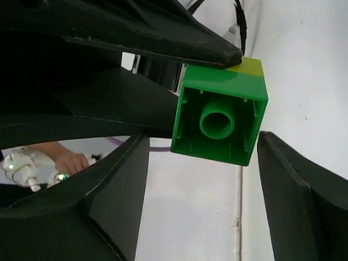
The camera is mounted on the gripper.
the green block at column 219, row 124 separation from fingertips: 2.2 cm
